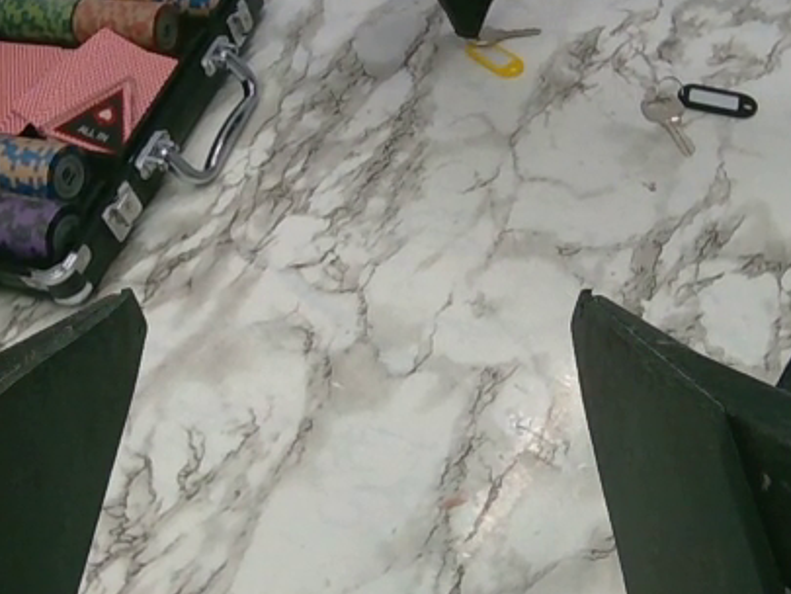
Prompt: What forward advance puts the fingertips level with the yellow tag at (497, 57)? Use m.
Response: 0.353m

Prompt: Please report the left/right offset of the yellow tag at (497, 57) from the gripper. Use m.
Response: right by 0.084m

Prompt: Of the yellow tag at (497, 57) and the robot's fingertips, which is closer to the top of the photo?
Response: the yellow tag at (497, 57)

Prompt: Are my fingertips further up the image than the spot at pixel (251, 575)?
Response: yes

